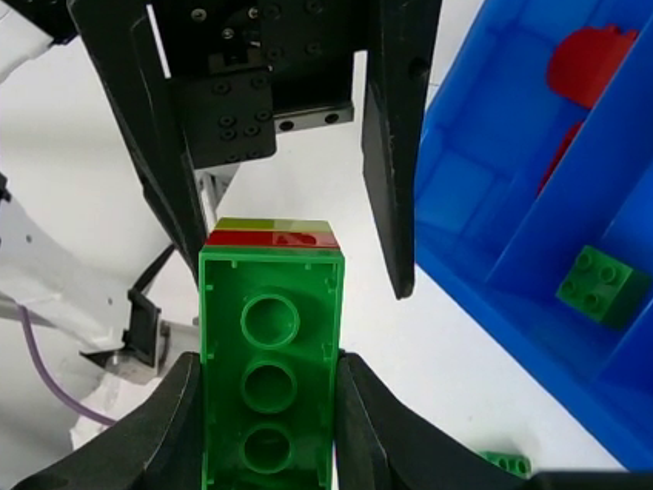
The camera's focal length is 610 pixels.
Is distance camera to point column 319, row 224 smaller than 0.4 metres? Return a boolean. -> true
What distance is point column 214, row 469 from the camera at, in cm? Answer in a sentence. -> In this image, the depth of point column 214, row 469 is roughly 7.6 centimetres.
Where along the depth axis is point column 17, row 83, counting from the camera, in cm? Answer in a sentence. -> From the viewpoint of this photo, point column 17, row 83 is 78.9 centimetres away.
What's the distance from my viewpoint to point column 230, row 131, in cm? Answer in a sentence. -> The z-distance from the camera to point column 230, row 131 is 25.1 centimetres.
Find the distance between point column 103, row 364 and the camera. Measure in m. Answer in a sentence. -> Point column 103, row 364 lies at roughly 0.617 metres from the camera.
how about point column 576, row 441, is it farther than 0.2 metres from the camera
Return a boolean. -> true
